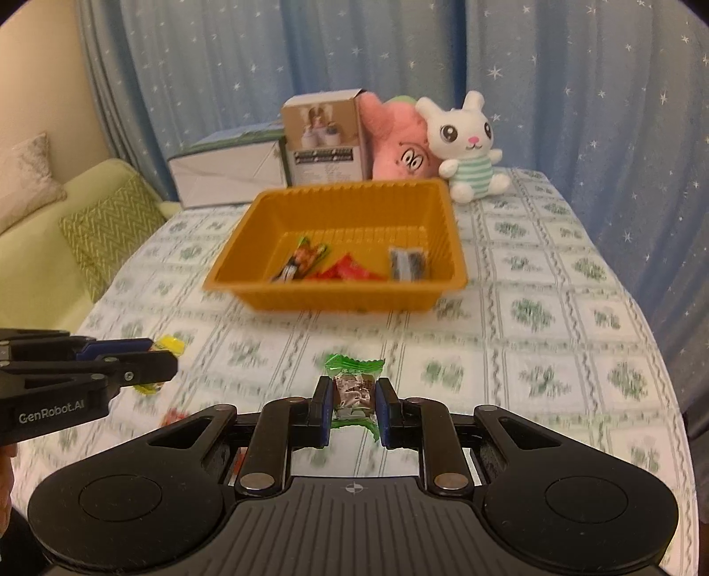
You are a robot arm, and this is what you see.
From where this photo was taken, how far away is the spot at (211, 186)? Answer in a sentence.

The range from the camera to the spot at (211, 186) is 60.2 cm.

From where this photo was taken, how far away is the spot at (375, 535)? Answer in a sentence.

The range from the camera to the spot at (375, 535) is 4.4 cm.

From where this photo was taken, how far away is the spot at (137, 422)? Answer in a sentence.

The range from the camera to the spot at (137, 422) is 28.3 cm.

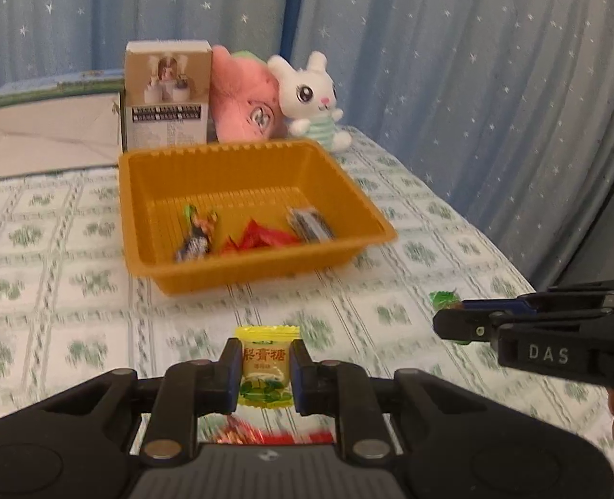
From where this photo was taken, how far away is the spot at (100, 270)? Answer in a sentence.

The range from the camera to the spot at (100, 270) is 32.9 cm.

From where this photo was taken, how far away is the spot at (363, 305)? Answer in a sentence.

The range from the camera to the spot at (363, 305) is 37.2 cm.

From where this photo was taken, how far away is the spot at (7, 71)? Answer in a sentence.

The range from the camera to the spot at (7, 71) is 58.6 cm.

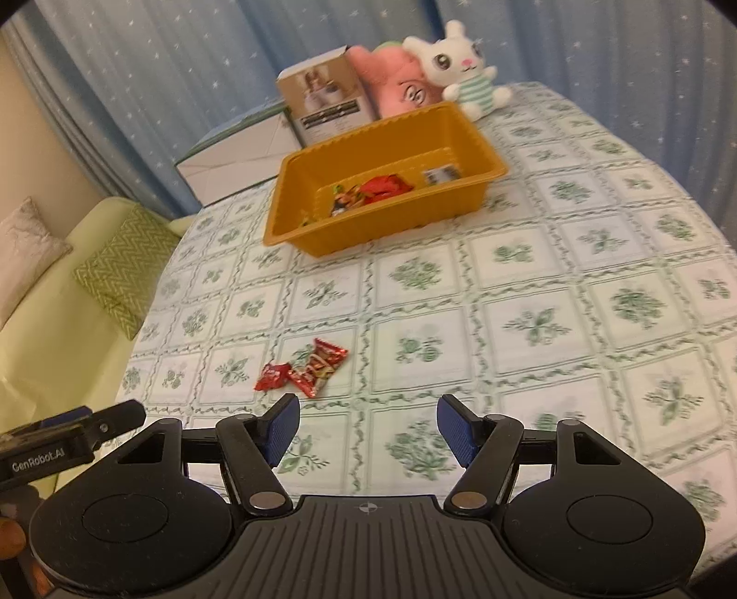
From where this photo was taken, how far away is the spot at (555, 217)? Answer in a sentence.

The range from the camera to the spot at (555, 217) is 32.1 cm.

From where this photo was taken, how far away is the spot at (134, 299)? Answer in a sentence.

The range from the camera to the spot at (134, 299) is 105.6 cm.

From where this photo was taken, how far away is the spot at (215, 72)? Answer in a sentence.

The range from the camera to the spot at (215, 72) is 74.0 cm.

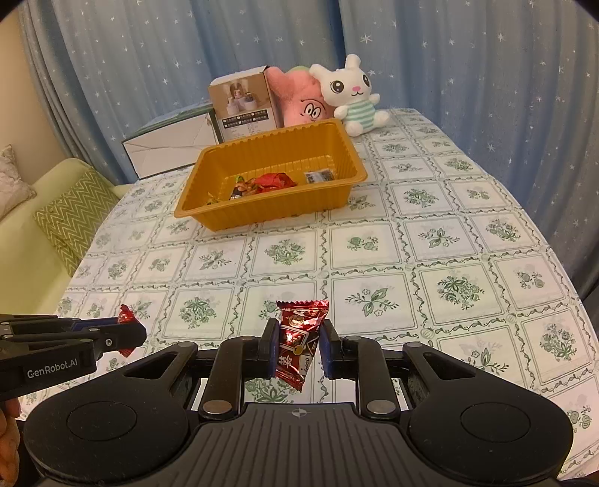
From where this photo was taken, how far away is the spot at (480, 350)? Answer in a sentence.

The range from the camera to the spot at (480, 350) is 21.5 cm.

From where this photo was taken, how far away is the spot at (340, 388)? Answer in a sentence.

The range from the camera to the spot at (340, 388) is 22.7 cm.

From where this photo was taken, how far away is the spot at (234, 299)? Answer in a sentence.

The range from the camera to the spot at (234, 299) is 32.2 cm.

